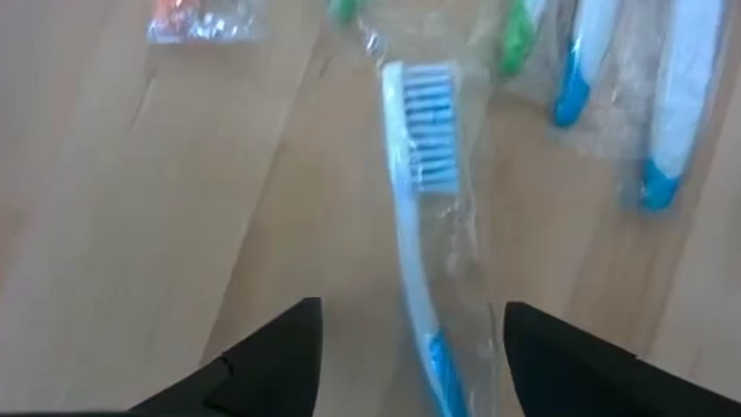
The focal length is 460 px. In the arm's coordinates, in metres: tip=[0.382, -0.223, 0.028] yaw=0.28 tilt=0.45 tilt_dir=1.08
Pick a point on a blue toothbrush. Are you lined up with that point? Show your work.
Blue toothbrush: pixel (586, 26)
Spot straight below the gripper: (400, 312)
Gap right in the picture ~ 0.055 m
Gap up in the picture ~ 0.079 m
Picture right, in the arm's axes = (cos(yaw), sin(yaw)) = (cos(0.28), sin(0.28)) = (0.961, 0.276)
Picture up, in the arm's axes = (-sin(yaw), cos(yaw)) = (-0.276, 0.961)
Move = gap right * picture right + gap up * picture up = 0.055 * (0.961, 0.276) + 0.079 * (-0.276, 0.961) = (0.031, 0.091) m
Target = tip + move = (0.382, -0.223) + (0.031, 0.091) = (0.413, -0.132) m
Length of the move = sqrt(0.031**2 + 0.091**2) = 0.096 m
Lined up (within 0.02 m)? 0.096 >= 0.02, so no
